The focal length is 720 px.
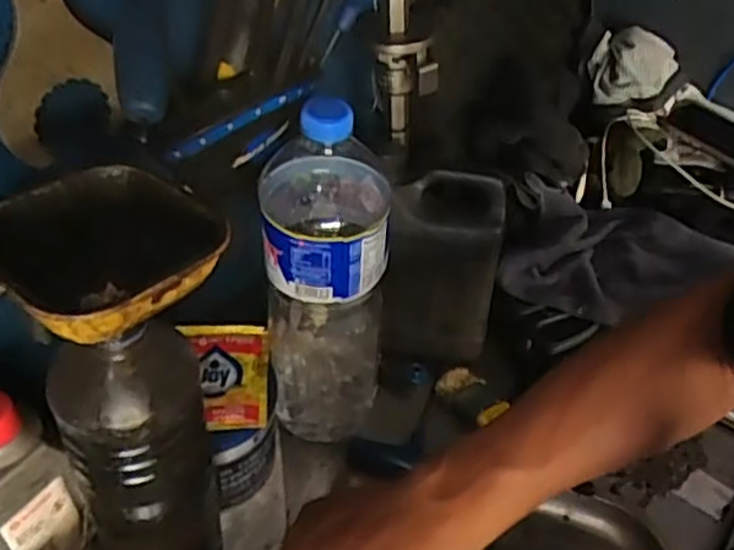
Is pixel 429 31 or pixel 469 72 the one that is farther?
pixel 469 72

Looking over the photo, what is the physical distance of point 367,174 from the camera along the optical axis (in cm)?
51.2

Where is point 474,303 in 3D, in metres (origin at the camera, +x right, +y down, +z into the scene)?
(0.099, 0.025, 0.646)

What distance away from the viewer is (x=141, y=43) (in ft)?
1.135

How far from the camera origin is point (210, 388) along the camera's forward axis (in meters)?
0.545

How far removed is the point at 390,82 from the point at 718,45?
0.492 meters

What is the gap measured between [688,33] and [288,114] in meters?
0.575

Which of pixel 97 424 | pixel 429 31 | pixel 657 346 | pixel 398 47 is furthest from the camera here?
pixel 429 31

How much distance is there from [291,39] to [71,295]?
0.705 feet

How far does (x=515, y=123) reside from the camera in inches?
26.12

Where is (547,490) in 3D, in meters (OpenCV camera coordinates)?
(0.105, 0.125, 0.414)

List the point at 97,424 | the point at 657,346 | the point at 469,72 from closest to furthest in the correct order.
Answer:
the point at 97,424 < the point at 657,346 < the point at 469,72

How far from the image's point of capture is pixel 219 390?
54.5 cm

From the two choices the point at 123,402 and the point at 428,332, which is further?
the point at 428,332

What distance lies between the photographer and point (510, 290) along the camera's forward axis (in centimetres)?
66.2

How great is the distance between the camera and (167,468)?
0.414 metres

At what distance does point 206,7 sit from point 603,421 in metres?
0.336

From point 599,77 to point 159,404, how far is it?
2.101 feet

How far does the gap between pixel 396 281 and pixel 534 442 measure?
242mm

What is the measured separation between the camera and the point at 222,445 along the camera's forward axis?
1.715ft

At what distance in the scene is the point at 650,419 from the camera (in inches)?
16.51

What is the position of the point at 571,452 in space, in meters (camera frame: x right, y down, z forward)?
(0.120, 0.104, 0.414)

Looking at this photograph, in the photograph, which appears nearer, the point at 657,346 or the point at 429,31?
the point at 657,346
